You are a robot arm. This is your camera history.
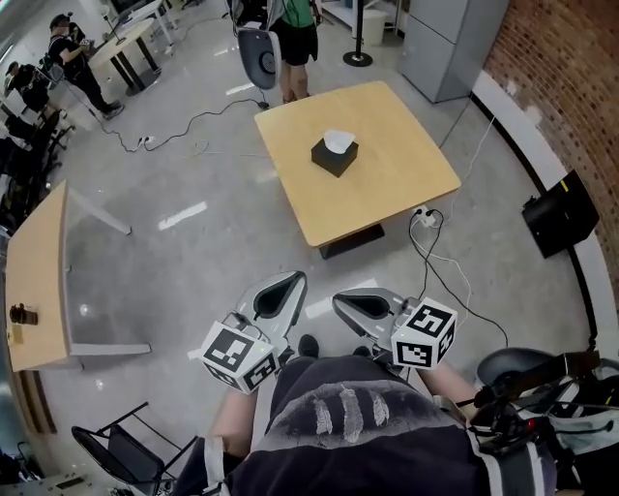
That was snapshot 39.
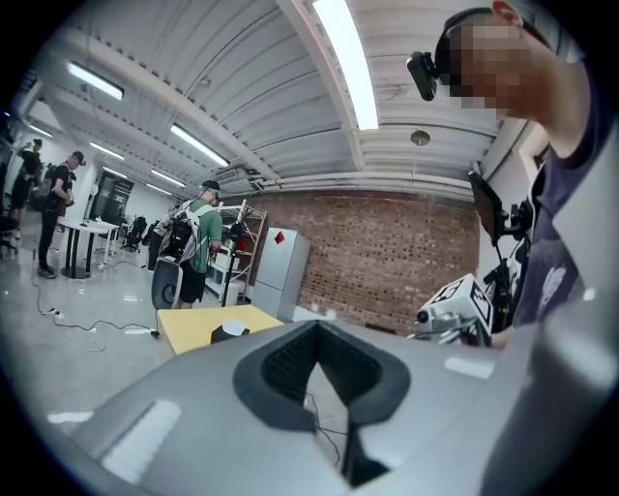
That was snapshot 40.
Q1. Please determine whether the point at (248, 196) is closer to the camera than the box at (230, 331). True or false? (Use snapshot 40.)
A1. false

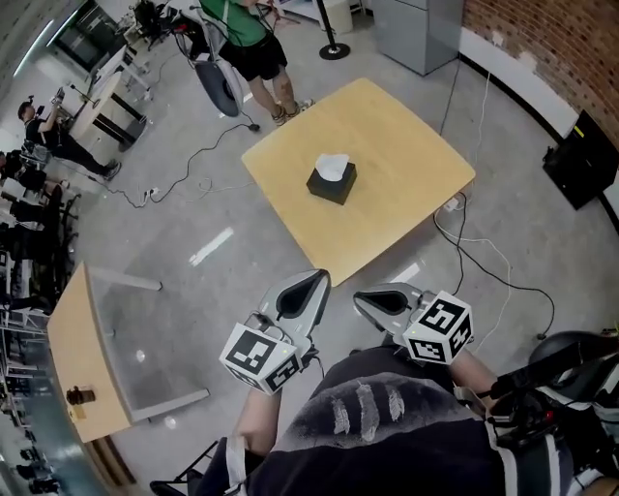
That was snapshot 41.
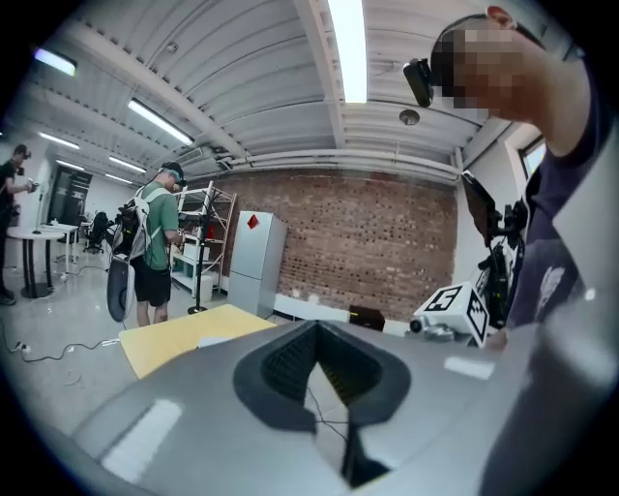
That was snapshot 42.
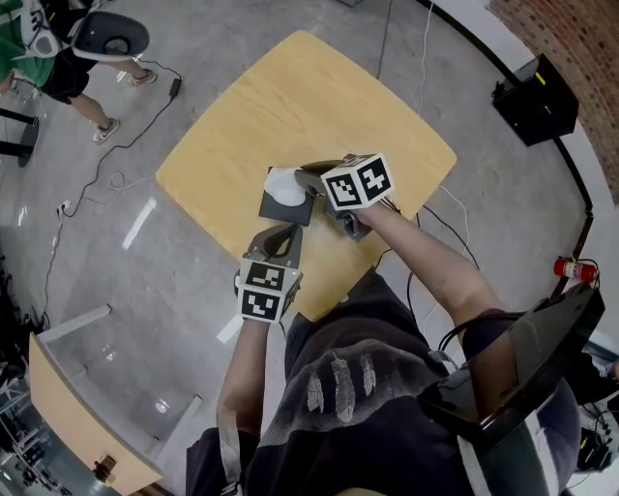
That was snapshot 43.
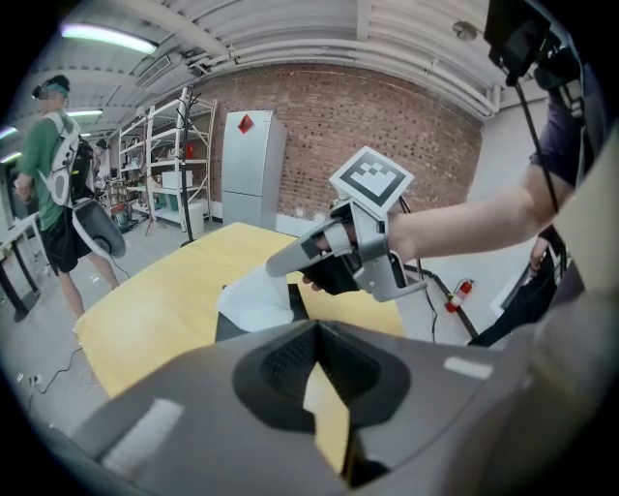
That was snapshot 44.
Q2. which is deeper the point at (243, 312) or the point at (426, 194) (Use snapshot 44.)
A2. the point at (426, 194)

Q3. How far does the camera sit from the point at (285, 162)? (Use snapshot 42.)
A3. ~2.2 m

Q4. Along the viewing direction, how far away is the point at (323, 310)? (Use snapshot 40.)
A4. ~2.2 m

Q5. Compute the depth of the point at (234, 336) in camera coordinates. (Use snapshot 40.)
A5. ~0.4 m

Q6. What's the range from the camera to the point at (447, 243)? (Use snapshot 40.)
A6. ~1.6 m

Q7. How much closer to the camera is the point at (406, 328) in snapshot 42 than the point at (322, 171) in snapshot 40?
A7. 0.9 m

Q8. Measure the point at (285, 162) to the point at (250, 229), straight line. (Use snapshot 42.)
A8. ~1.3 m

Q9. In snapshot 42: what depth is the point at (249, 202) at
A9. ~2.6 m

